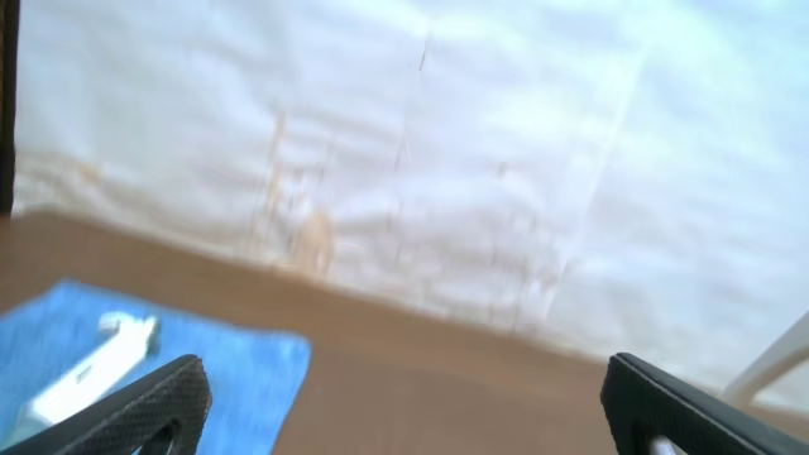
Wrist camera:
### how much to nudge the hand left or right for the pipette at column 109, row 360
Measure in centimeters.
Left by 26.6 cm

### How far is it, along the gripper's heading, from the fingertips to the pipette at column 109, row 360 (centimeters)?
18.2 cm

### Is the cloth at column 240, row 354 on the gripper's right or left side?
Left

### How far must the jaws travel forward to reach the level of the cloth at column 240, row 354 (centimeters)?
25.3 cm

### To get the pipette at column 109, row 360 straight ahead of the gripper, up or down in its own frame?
Down

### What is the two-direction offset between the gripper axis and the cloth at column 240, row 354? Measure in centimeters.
Left by 18.5 cm; down by 24.6 cm

